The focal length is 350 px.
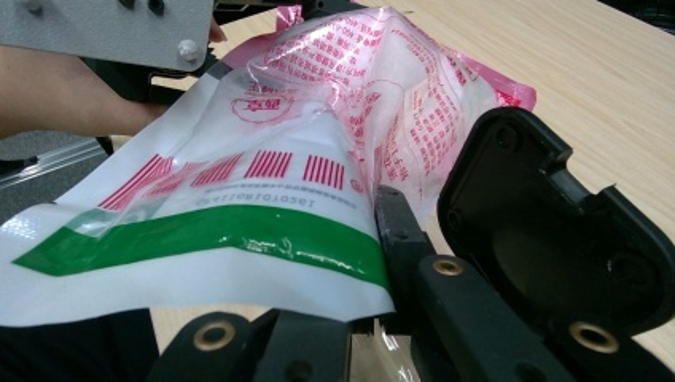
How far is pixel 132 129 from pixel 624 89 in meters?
0.434

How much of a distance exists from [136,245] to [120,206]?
1.23 inches

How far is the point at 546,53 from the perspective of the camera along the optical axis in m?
0.386

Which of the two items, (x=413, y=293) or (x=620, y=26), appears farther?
(x=620, y=26)

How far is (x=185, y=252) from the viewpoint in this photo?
0.210 ft

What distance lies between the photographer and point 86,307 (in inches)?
2.87

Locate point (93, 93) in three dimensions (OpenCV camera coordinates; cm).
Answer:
(-11.2, -4.5, 15.8)

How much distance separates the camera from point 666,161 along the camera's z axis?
11.48 inches

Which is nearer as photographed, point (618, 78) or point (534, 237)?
point (534, 237)

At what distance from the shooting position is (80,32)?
0.087 m

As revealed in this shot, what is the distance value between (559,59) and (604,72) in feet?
0.146

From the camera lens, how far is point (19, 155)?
121.5 centimetres

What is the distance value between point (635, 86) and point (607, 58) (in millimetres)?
50

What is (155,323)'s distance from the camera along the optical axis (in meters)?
0.234

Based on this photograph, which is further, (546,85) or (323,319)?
(546,85)

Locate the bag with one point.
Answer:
(263, 191)

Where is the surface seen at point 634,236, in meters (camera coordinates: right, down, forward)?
(0.071, 0.011, 0.082)

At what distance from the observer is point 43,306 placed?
0.073 meters
